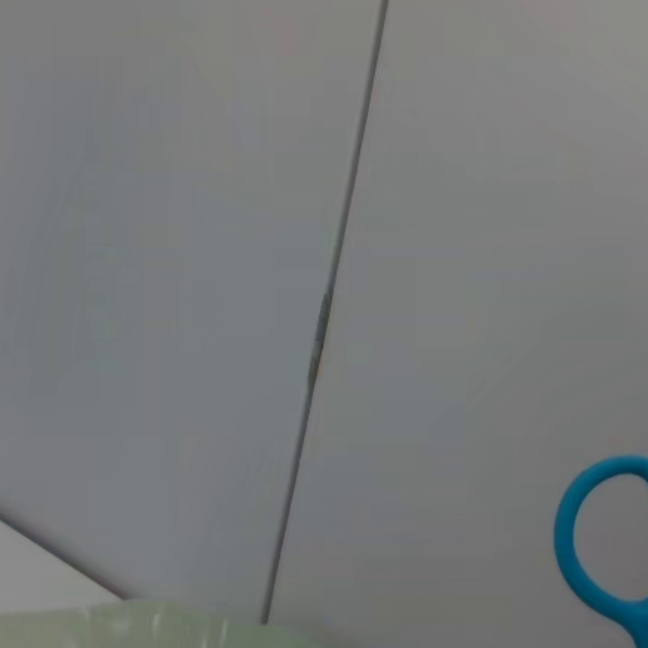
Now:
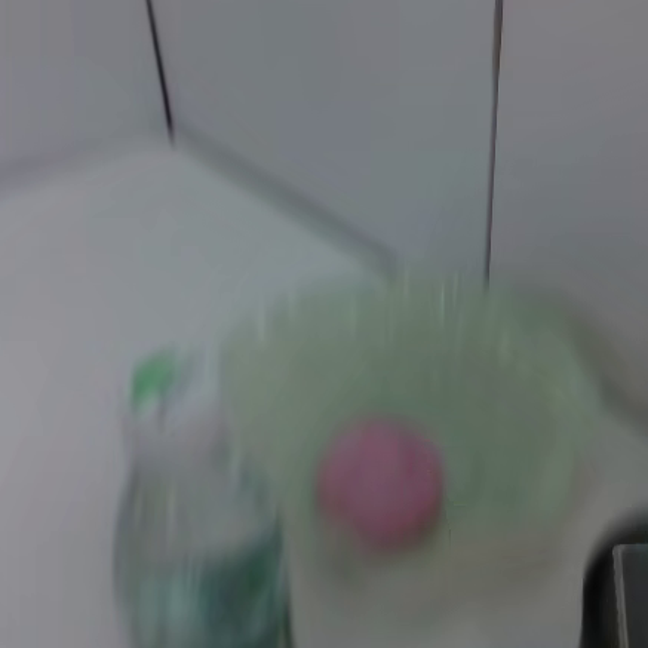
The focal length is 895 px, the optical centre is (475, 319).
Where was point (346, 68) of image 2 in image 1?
[143, 245]
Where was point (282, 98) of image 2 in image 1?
[49, 275]
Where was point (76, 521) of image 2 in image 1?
out of view
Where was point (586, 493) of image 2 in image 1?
out of view
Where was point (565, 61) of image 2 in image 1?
[421, 254]
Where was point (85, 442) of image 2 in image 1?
out of view
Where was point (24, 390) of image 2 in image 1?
out of view
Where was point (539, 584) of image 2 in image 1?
out of view
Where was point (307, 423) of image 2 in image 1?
out of view
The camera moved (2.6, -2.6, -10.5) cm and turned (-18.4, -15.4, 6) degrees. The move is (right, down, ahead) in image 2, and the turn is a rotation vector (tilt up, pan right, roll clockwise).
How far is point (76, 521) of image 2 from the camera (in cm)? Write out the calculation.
Match in image 1: out of view, so can't triangulate
Estimated depth ≈ 52.8 cm
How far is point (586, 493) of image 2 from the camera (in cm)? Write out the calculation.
Match in image 1: out of view, so can't triangulate
Estimated depth ≈ 55.4 cm
